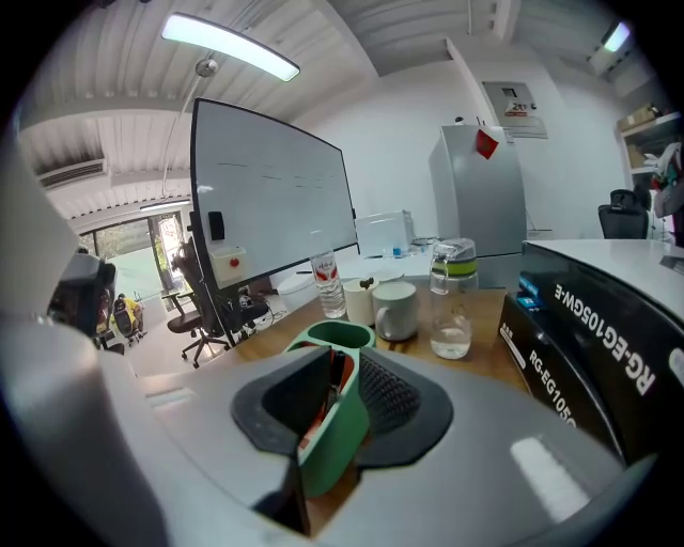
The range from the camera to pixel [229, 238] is 58.0 cm.
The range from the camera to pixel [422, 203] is 148.3 cm.
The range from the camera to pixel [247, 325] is 136.6 cm.
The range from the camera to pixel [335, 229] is 123.6 cm.
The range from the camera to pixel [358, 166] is 170.4 cm.
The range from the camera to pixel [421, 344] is 26.6 cm.
